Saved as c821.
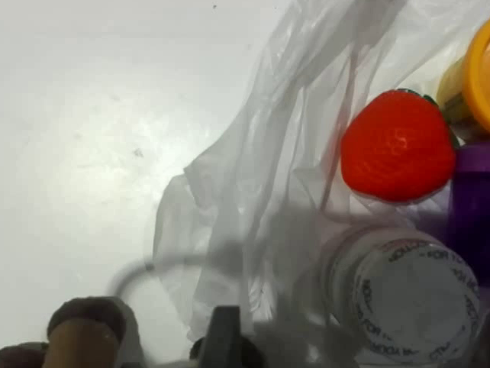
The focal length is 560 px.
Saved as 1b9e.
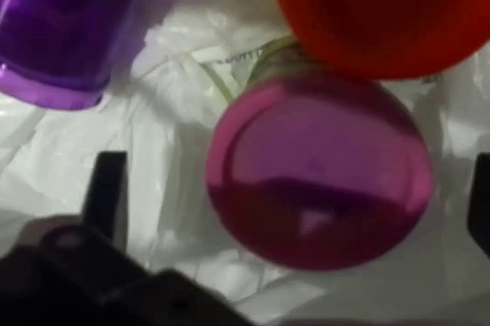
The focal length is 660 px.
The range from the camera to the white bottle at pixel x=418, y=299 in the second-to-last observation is 7.0 in.
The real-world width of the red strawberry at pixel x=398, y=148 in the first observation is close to 1.8 in.
